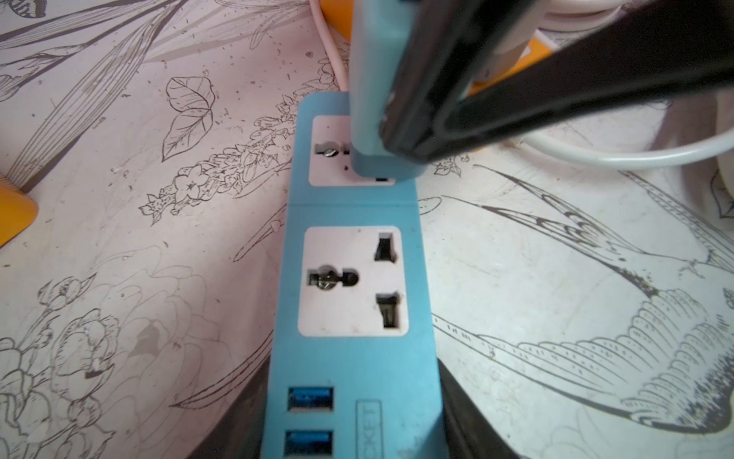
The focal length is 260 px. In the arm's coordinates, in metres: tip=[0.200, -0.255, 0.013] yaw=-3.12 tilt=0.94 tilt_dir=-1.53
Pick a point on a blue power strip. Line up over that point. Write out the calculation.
Blue power strip: at (349, 358)
Spot straight below the gripper: (355, 370)
Offset right in the picture: about -0.001 m
Offset up in the picture: about 0.003 m
Picture right, in the arm's axes = (cos(yaw), sin(yaw)) = (cos(-3.12), sin(-3.12)) = (-1.000, -0.022)
Picture up, in the arm's axes = (-sin(yaw), cos(yaw)) = (0.022, -1.000)
Move = offset right * picture right + offset up * picture up = -0.001 * (-1.000, -0.022) + 0.003 * (0.022, -1.000) = (0.001, -0.003) m
Goal = tip + move = (0.200, -0.255) + (0.001, -0.003) = (0.201, -0.258) m
Distance to move = sqrt(0.001^2 + (-0.003)^2) = 0.003 m
Lined up to begin with (within 0.02 m)? 0.003 < 0.02, so yes
